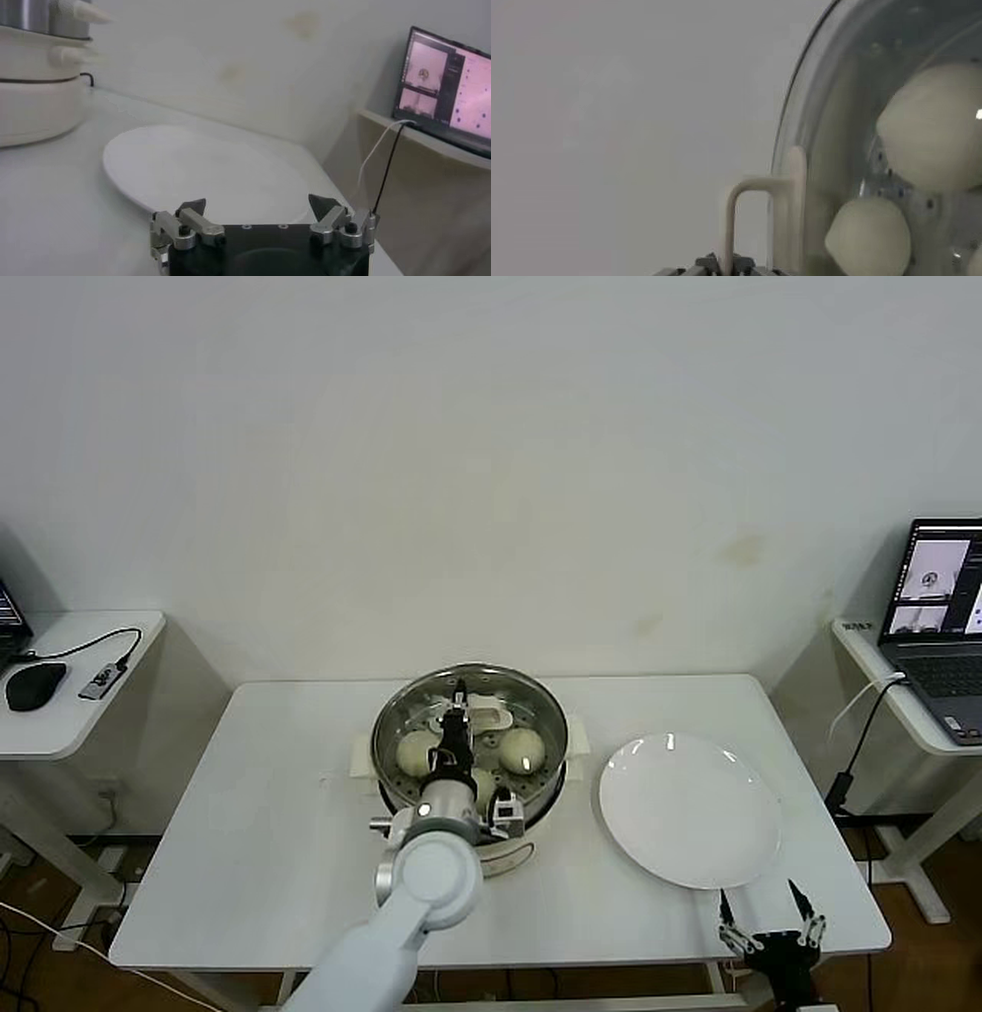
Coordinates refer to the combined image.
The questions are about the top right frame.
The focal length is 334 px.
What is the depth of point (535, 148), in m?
0.537
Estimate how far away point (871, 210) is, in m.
0.266
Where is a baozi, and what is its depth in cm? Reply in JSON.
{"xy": [946, 123], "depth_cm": 17.5}
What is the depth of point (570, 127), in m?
0.533
